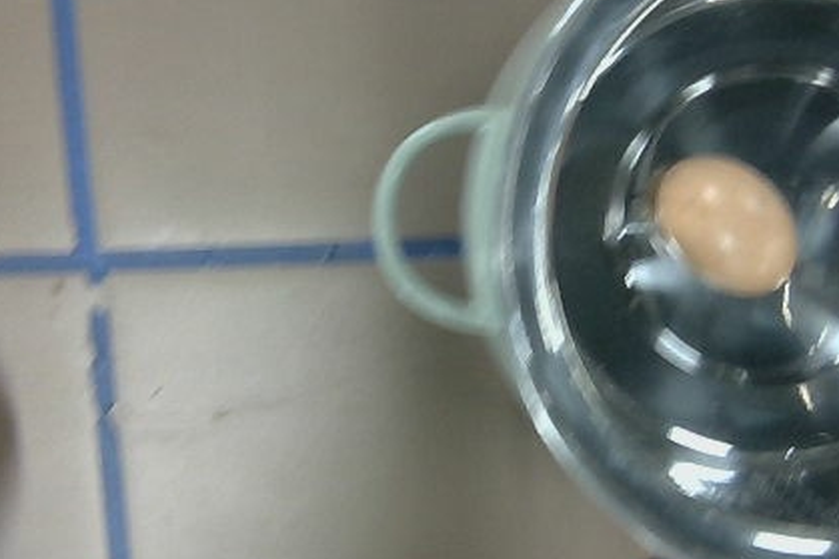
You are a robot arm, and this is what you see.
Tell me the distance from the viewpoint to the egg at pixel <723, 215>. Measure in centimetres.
34.0 centimeters.
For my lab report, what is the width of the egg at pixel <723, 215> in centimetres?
4.1 centimeters.
